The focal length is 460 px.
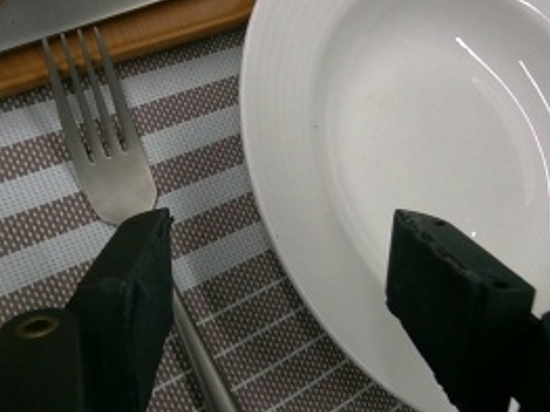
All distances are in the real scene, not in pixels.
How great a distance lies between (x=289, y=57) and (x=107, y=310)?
0.113 metres

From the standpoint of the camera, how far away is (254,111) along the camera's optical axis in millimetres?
140

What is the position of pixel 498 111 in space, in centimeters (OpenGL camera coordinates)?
(10.5, 4.4, -22.3)

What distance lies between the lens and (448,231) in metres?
0.094

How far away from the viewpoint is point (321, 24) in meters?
0.165

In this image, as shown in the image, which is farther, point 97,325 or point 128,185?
point 128,185

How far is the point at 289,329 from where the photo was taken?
165mm

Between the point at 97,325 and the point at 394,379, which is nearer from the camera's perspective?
the point at 97,325

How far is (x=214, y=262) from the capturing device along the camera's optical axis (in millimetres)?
160

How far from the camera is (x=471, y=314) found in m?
0.075

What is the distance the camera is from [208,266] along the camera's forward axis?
0.522ft

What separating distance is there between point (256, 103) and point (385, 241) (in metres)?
0.080

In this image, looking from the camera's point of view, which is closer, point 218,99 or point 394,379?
point 394,379

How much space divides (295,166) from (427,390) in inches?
3.13

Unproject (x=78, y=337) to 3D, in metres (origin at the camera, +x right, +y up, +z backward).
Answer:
(-0.028, -0.019, -0.063)

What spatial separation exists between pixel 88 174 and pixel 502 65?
0.636ft

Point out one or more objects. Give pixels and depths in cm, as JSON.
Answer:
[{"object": "fork", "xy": [103, 143], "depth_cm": 15.4}]

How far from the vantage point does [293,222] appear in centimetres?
14.0
